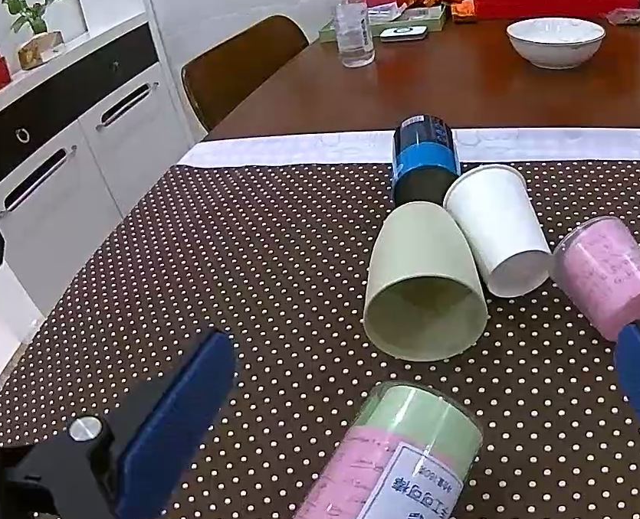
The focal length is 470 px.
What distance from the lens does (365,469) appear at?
0.668 ft

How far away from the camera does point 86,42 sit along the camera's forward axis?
3.894ft

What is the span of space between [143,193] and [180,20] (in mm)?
586

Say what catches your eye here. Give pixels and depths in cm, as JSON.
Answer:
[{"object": "pink-and-green labelled cylinder", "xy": [372, 507], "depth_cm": 18.9}, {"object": "brown dotted cloth", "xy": [269, 259], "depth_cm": 44.7}, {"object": "pale green plastic cup", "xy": [426, 293], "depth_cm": 34.1}]

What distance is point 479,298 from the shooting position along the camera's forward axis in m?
0.299

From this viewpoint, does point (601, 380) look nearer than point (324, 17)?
Yes

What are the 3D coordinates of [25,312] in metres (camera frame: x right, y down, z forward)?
(-0.794, 0.166, 1.080)

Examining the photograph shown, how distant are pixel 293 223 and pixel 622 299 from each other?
32.1 centimetres

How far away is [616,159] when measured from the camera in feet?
1.382

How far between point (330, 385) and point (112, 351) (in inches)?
8.37

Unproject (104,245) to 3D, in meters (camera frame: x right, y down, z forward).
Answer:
(-0.263, -0.009, 0.532)

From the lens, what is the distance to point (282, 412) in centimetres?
31.7

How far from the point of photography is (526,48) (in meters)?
0.631

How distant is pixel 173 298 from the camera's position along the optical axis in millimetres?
435

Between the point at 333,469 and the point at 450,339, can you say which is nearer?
the point at 333,469

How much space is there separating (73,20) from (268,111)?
1283 mm

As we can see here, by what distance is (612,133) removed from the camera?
1.502 feet

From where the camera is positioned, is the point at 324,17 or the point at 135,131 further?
the point at 135,131
